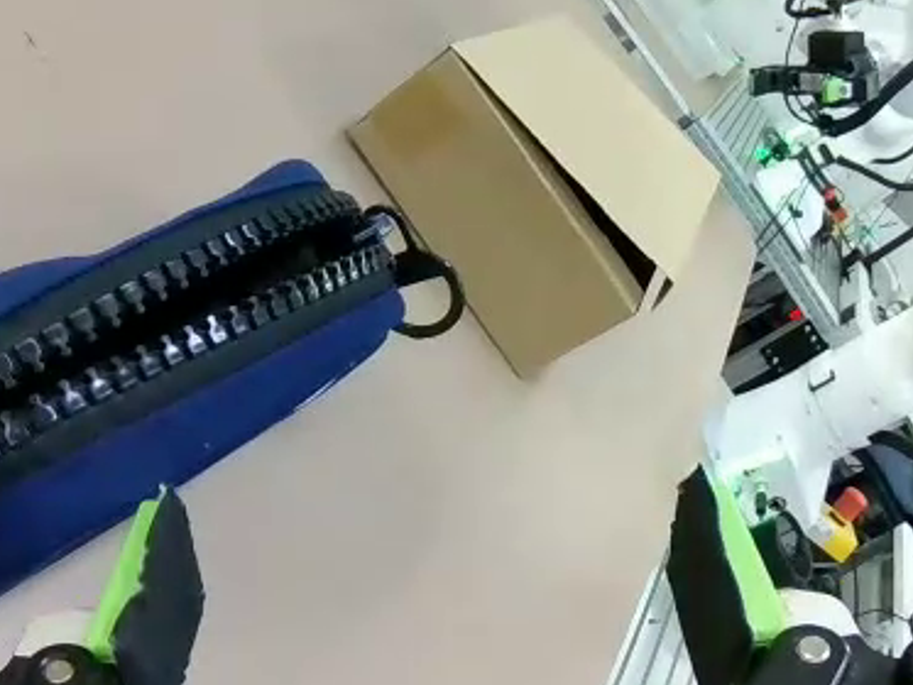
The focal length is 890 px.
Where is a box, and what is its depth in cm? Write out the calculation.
Pixel: (534, 192)
Opposite edges: (454, 45), (644, 312)
Apparent span = sqrt((644 - 454)^2 + (312 - 45)^2) = 328 px
Real span: about 18.1 cm
Distance = focal length * real span / apparent span = 890 * 18.1 / 328 = 49.1 cm
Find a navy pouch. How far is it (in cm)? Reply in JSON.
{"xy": [133, 377], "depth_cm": 22.4}
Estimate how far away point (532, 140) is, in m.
0.49
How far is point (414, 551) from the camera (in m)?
0.39
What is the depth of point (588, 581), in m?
0.46
